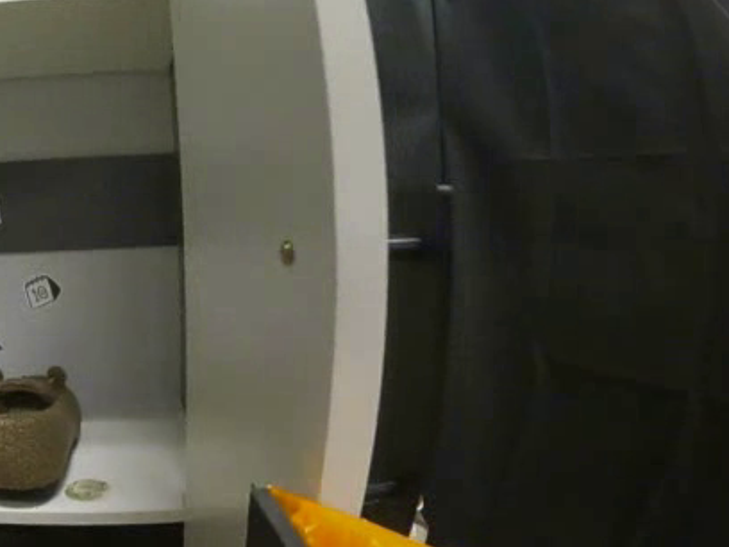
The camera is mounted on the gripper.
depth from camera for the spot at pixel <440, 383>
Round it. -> Roughly 126 centimeters.
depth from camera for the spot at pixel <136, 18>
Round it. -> Roughly 41 centimeters.
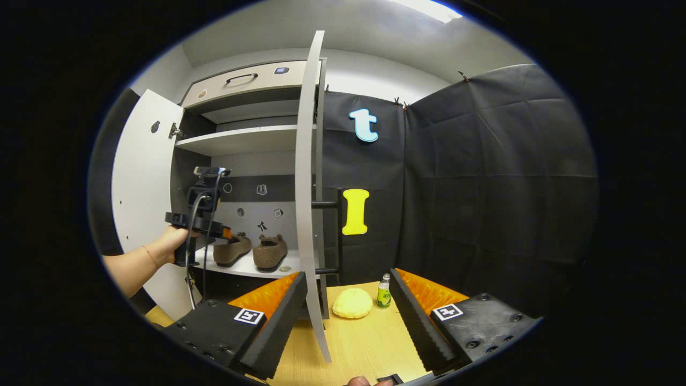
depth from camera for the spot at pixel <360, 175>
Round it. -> Roughly 109 centimeters.
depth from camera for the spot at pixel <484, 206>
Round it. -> Roughly 57 centimeters.
